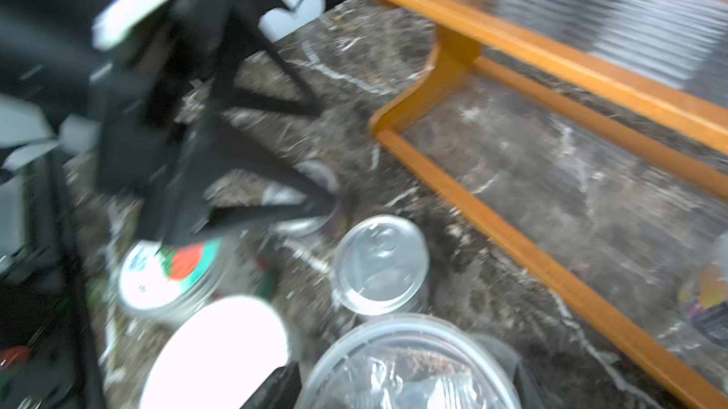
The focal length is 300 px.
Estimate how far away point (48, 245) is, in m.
0.366
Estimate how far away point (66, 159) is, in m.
0.471
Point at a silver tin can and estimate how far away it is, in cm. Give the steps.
Pixel: (381, 254)
Edges: (333, 271), (429, 260)
Size in pixels = sqrt((429 - 333)^2 + (271 - 260)^2) = 97 px
Real size ≈ 7.5 cm
Distance from the camera = focal length * real size / size in pixels = 300 * 7.5 / 97 = 23.2 cm
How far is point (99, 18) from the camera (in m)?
0.125
